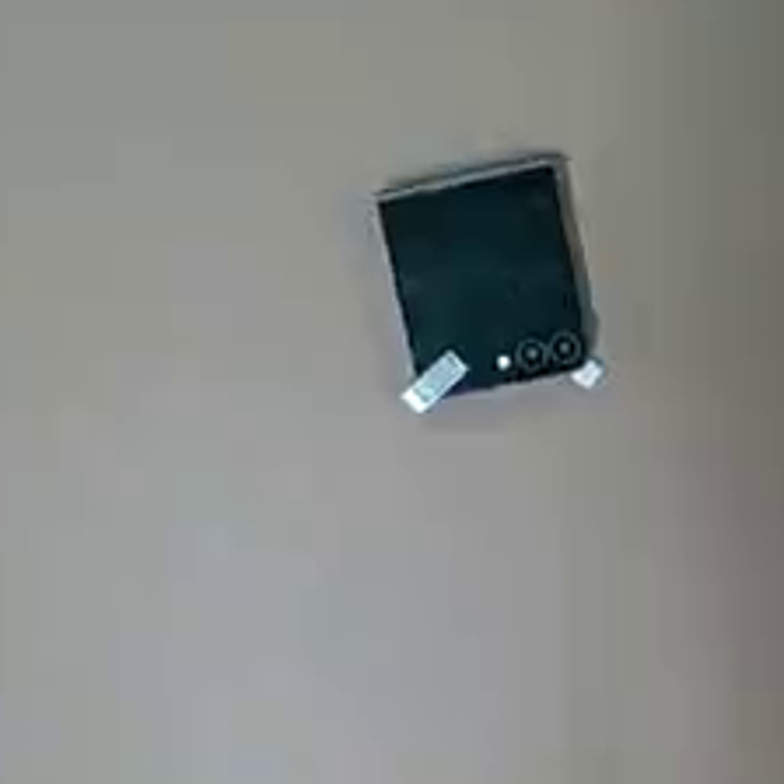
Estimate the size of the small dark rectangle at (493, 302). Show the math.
Actual span ≈ 8.4 cm
Edge pixels: (468, 168), (508, 382)
Span in pixels = √((508 − 468)² + (382 − 168)²) = 218 px
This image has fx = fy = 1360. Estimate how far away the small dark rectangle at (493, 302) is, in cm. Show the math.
Depth = focal length × actual span ÷ span in pixels = 1360 × 8.4 ÷ 218 = 52.4 cm
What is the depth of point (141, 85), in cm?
53.4
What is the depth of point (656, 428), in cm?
55.8
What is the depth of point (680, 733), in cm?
58.2
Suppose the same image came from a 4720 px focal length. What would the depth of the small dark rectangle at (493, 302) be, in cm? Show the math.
Depth = focal length × actual span ÷ span in pixels = 4720 × 8.4 ÷ 218 = 181.9 cm
